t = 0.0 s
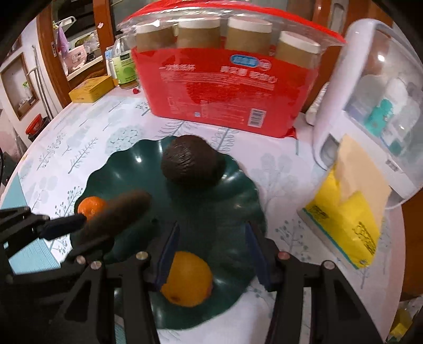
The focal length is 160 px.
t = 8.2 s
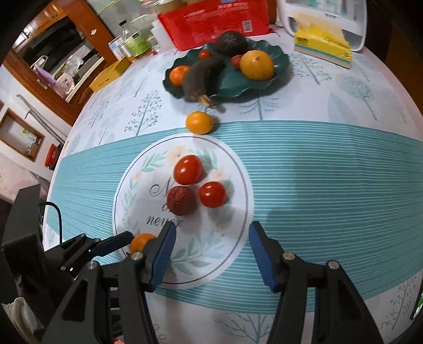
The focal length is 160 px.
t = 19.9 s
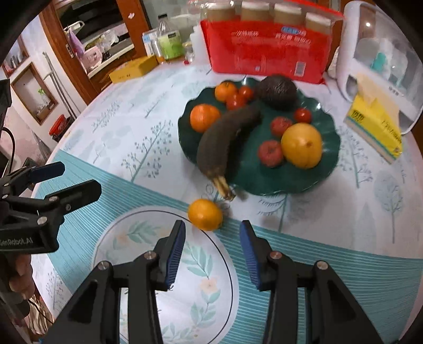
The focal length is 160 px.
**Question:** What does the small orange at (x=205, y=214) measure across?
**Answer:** Roughly 38 millimetres.

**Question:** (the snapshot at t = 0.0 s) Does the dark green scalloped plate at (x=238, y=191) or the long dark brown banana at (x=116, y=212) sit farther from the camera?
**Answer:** That's the dark green scalloped plate.

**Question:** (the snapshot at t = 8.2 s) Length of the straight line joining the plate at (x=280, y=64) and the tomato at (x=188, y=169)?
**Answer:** Around 240 millimetres.

